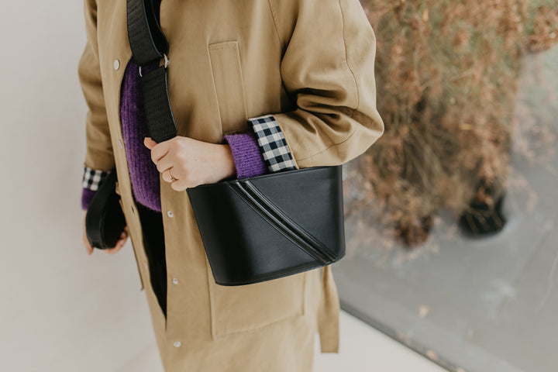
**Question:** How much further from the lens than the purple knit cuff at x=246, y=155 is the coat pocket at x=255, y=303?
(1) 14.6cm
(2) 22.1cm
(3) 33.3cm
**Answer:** 1

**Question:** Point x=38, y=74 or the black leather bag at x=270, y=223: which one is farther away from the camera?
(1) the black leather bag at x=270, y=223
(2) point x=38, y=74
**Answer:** 2

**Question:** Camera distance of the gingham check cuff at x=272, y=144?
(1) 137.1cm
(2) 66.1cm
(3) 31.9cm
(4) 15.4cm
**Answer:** 2

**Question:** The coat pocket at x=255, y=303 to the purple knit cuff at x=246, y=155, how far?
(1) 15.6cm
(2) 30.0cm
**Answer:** 2

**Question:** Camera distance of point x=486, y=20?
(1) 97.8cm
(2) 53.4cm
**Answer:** 1

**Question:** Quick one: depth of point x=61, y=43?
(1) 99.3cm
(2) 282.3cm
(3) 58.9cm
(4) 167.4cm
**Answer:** 1

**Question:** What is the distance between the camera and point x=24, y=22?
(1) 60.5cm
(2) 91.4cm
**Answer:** 2

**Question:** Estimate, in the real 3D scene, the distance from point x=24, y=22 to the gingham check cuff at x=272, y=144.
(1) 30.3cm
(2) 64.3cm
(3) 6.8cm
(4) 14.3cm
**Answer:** 2

